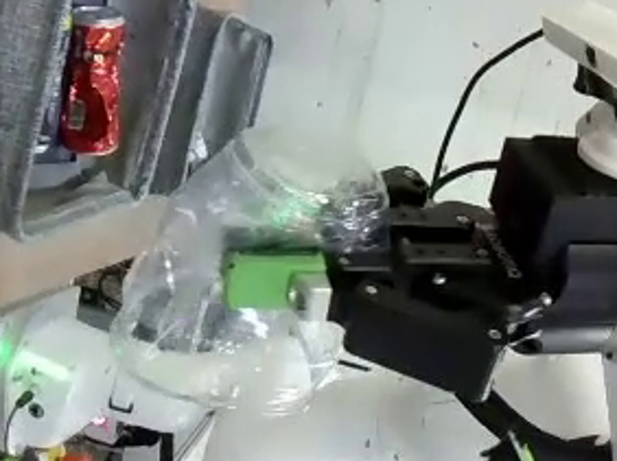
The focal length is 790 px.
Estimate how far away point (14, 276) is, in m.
0.70
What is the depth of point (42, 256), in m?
0.74
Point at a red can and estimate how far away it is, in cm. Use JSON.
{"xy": [90, 129], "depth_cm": 68.4}
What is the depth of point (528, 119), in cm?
336.7
